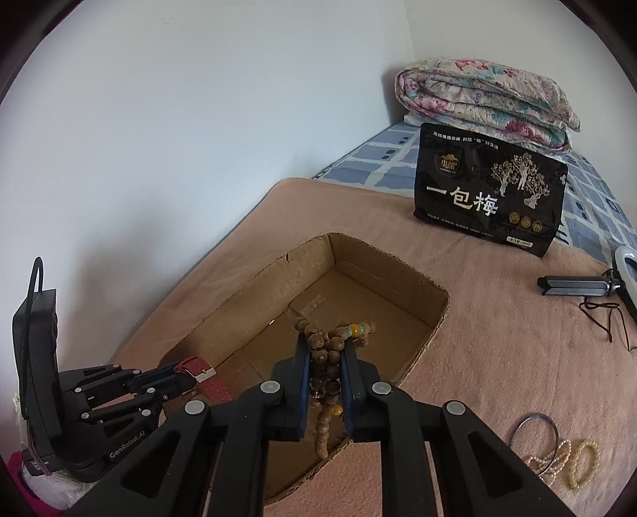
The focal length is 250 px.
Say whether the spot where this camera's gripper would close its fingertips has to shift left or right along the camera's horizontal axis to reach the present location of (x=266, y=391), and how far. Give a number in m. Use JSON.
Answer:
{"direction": "left", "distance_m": 0.019}

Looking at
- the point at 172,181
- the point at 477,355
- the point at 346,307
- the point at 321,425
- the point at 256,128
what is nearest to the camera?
the point at 321,425

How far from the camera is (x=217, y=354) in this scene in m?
0.249

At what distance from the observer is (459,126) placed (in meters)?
0.679

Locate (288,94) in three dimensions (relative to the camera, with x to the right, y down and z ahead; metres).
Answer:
(-0.071, -0.400, 0.427)

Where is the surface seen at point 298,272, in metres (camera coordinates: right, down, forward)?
(-0.026, -0.004, 0.291)

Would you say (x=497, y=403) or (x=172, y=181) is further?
(x=172, y=181)

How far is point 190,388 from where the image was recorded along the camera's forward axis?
0.162 metres

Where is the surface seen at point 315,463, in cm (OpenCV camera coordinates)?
(-0.4, 16.2, 16.7)

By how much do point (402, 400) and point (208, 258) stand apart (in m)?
0.405

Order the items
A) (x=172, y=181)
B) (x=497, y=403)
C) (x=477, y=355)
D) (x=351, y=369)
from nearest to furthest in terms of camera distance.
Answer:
1. (x=351, y=369)
2. (x=497, y=403)
3. (x=477, y=355)
4. (x=172, y=181)

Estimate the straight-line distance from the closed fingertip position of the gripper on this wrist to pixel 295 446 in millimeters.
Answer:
130

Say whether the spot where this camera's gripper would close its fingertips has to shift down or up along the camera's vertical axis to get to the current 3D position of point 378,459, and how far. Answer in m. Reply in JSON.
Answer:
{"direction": "down", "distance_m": 0.124}

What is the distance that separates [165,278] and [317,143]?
1.558 feet

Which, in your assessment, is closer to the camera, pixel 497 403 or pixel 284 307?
pixel 497 403

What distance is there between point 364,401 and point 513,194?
13.77 inches

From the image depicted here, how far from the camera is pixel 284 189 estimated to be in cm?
48.3

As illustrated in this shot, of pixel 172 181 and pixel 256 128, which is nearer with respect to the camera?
pixel 172 181

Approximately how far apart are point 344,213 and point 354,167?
9.62 inches

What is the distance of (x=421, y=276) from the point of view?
0.709 feet

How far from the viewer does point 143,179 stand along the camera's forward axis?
0.276 m

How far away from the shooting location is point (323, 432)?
11.4 centimetres

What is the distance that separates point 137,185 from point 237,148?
7.81 inches

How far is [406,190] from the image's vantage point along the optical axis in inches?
17.60

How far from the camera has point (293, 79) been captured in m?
0.417

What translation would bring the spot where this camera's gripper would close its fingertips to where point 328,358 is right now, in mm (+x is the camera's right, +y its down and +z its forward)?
(2, 0, -25)

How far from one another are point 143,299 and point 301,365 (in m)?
0.384
